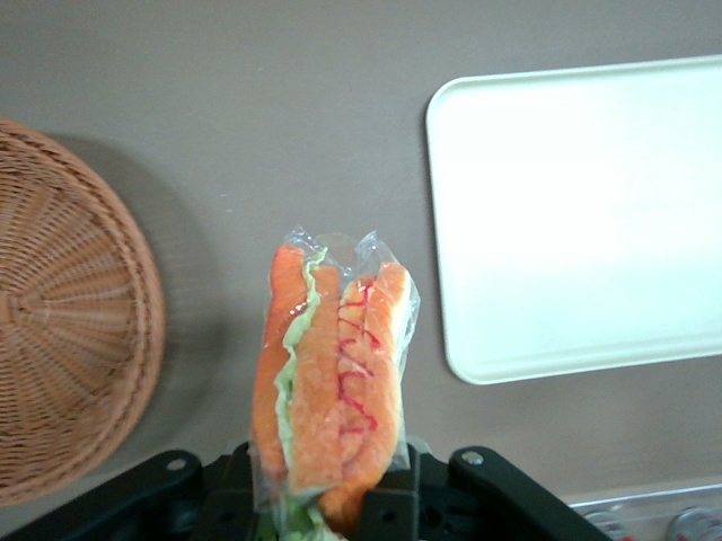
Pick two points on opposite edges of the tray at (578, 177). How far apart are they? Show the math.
Physical span ~ 26.9 cm
Edges: (572, 70), (597, 369)
Span in the image = sqrt((597 - 572)**2 + (369 - 70)**2) = 300 px
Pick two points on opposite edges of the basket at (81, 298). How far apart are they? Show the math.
Physical span ~ 23.2 cm
Edges: (82, 162), (82, 475)
Span in the image = 475 - 162 = 313 px
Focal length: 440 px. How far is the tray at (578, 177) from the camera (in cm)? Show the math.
Depth = focal length * physical span / span in the image = 440 * 26.9 / 300 = 39.5 cm
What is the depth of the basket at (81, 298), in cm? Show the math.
Depth = focal length * physical span / span in the image = 440 * 23.2 / 313 = 32.6 cm
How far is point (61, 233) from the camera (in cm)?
34.9
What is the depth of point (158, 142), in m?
0.36
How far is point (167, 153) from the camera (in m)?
0.36
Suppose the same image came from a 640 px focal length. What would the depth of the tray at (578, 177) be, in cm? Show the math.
Depth = focal length * physical span / span in the image = 640 * 26.9 / 300 = 57.4 cm
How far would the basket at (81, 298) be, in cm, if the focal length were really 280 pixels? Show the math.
Depth = focal length * physical span / span in the image = 280 * 23.2 / 313 = 20.8 cm
